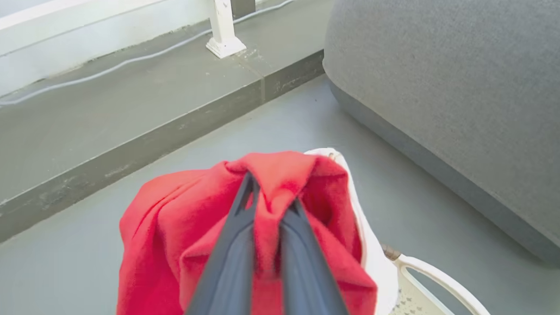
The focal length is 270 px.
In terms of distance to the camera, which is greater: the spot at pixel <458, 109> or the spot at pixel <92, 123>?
spot at pixel <92, 123>
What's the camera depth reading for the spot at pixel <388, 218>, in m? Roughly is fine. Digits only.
0.46
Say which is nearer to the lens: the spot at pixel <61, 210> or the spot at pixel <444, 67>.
spot at pixel <444, 67>
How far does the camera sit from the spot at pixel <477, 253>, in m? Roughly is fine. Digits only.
0.42
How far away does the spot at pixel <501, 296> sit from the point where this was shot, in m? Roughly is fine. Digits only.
0.38
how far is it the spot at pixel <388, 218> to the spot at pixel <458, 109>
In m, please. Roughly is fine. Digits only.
0.20
